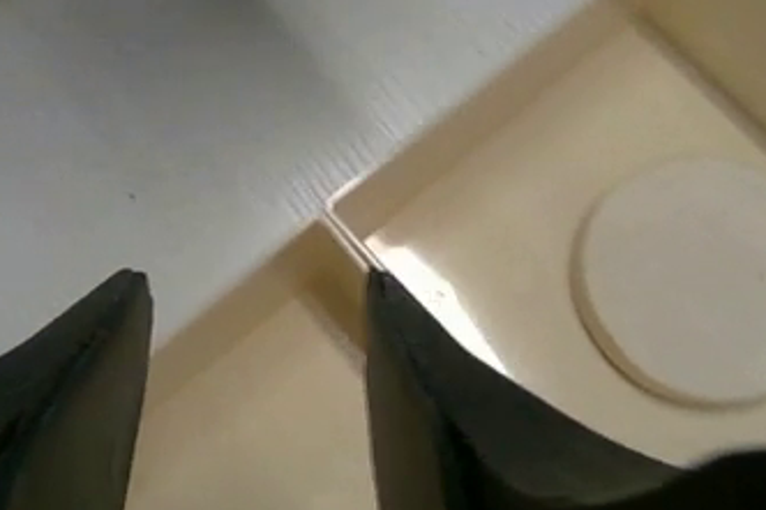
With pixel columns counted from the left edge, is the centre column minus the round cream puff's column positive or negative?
Negative

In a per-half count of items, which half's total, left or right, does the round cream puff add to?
Right

